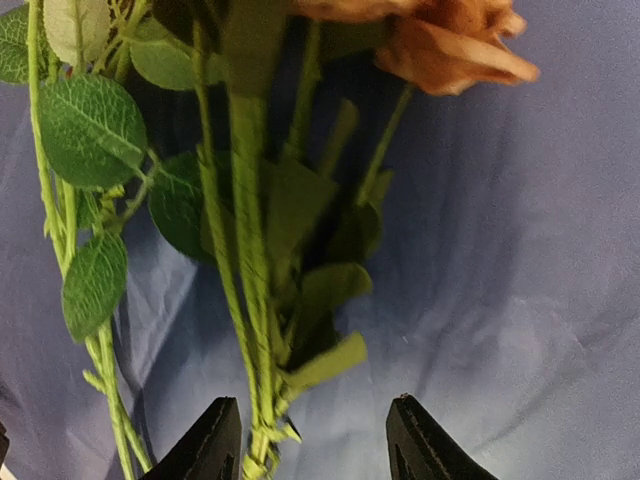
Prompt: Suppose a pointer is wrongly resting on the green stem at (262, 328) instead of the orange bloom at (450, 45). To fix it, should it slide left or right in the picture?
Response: right

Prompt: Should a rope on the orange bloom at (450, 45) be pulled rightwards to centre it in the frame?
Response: no

